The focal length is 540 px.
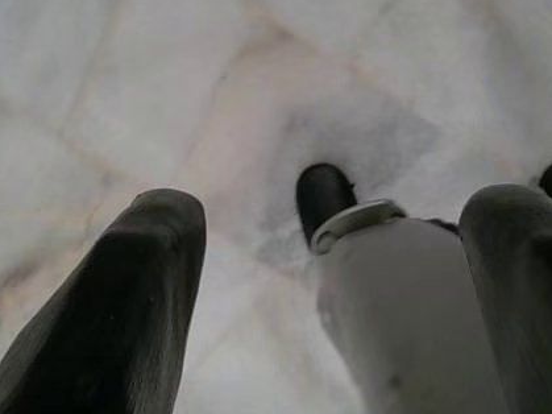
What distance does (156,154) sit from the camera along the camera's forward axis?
642 mm

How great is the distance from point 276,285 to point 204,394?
0.166 meters

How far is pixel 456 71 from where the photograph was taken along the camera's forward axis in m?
0.604

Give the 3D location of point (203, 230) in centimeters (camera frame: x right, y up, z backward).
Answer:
(-1.3, -0.4, -10.1)

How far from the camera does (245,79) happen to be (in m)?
0.620

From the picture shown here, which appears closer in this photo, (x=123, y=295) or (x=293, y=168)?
(x=123, y=295)

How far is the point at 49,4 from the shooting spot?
24.59 inches

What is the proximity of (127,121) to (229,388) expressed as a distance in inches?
13.71

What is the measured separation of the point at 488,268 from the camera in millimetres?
91

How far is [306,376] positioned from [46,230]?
1.197 feet

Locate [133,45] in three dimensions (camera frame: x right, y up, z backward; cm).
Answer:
(-16.5, 18.8, -62.4)

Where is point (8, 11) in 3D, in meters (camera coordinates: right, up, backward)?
(-0.313, 0.230, -0.630)

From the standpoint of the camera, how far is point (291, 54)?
0.612 metres

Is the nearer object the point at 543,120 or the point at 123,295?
the point at 123,295

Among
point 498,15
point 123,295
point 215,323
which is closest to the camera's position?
point 123,295

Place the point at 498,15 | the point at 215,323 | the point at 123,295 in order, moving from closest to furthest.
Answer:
1. the point at 123,295
2. the point at 498,15
3. the point at 215,323

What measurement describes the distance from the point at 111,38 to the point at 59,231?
0.240 meters

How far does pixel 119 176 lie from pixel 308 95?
24.6cm

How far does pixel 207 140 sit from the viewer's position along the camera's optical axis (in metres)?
0.634

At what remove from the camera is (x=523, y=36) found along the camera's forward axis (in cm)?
59.2

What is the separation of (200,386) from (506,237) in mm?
648

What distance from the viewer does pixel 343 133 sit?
2.042ft
